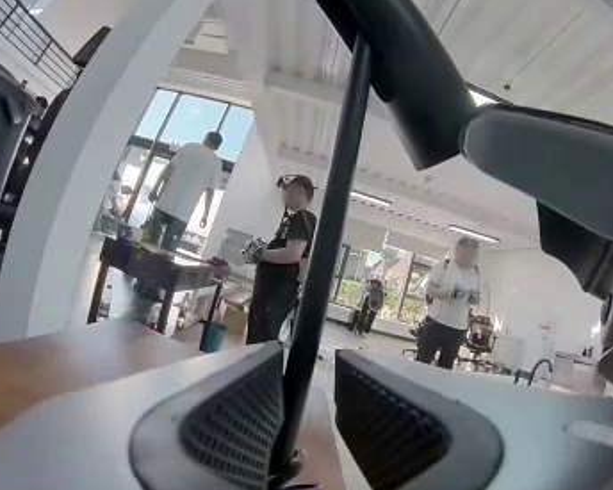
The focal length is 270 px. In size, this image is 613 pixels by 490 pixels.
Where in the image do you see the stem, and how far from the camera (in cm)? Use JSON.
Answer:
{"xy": [323, 245], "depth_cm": 10.7}

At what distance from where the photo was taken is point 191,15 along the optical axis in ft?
3.268

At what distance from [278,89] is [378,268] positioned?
3672mm

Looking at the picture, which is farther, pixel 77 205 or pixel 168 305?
pixel 168 305

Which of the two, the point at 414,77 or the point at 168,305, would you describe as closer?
the point at 414,77

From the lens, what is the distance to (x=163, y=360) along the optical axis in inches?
23.47

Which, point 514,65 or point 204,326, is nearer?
point 514,65

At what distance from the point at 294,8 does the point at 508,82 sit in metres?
1.945

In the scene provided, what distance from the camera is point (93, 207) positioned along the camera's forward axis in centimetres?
93.5

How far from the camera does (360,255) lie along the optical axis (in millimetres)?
5102

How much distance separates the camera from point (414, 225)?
4.961m

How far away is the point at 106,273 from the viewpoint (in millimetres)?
1362

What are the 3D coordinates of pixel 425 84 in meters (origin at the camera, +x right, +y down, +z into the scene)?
(0.055, -0.074, 0.105)

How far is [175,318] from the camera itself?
1.977 meters

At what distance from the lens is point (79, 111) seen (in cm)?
78.4

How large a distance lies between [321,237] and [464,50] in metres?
2.492

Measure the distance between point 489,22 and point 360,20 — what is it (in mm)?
2261

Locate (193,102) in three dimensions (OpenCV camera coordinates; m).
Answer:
(-3.484, -4.269, 7.157)
